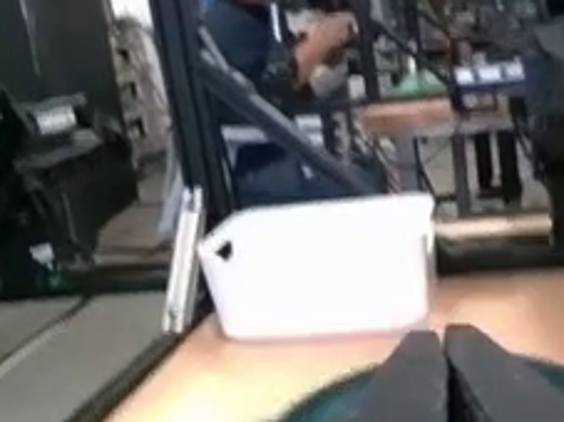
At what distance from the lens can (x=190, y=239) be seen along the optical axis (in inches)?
30.79

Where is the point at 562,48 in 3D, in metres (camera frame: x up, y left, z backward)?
(0.111, -0.193, -0.541)

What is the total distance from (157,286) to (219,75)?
24.3cm

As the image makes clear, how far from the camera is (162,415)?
23.20 inches

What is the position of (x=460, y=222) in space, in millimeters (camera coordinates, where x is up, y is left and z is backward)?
(-13, -204, -898)

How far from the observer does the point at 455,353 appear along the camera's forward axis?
9.2cm

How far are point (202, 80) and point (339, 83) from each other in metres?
1.73

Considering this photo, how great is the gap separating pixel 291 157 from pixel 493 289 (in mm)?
236

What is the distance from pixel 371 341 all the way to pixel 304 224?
143mm

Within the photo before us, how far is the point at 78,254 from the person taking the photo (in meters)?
0.98

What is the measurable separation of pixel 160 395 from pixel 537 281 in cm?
35.6

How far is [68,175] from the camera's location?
98.7cm

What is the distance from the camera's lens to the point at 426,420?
76mm

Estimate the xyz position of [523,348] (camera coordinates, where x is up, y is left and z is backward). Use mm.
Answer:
(-104, -182, -589)

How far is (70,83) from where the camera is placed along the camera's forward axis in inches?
155.19

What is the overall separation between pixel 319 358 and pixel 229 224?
0.18 metres

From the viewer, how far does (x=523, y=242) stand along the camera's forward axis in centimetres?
79.3

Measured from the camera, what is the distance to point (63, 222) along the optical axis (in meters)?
0.96
